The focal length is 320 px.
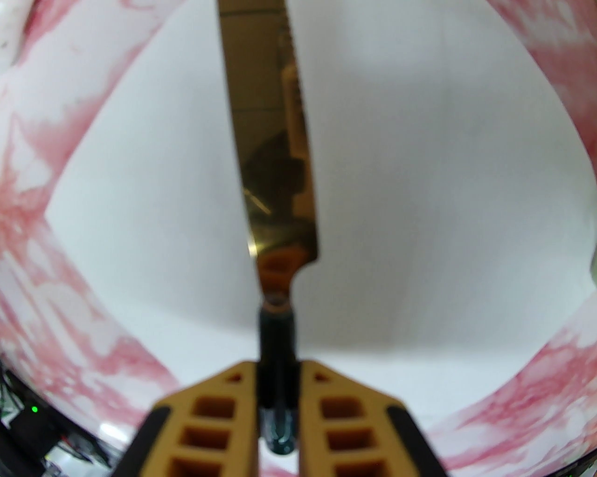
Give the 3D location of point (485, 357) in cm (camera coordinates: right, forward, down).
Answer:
(8.3, 9.5, 5.4)

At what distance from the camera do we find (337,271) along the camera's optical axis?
0.10 m

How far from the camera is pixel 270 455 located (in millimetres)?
139

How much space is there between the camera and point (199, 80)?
94mm

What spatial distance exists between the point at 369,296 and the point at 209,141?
0.241 ft

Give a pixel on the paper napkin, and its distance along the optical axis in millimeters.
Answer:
(419, 186), 86 millimeters

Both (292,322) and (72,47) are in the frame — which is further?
(72,47)

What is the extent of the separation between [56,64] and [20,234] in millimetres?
110

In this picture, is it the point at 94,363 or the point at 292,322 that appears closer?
the point at 292,322

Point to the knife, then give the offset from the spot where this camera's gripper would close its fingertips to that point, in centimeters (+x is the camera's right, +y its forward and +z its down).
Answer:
[275,186], offset (-0.3, -2.9, -5.6)

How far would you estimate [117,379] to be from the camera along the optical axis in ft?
0.50

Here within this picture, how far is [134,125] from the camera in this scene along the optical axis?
0.10m

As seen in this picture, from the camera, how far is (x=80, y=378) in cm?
16.9

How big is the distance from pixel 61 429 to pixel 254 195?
0.38 metres

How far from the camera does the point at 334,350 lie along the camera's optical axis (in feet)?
0.35

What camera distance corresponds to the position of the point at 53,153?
0.12 m

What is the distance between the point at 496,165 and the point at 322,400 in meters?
0.09

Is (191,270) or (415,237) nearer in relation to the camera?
(415,237)

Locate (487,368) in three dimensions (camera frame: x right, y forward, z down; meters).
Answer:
(0.087, 0.096, 0.060)
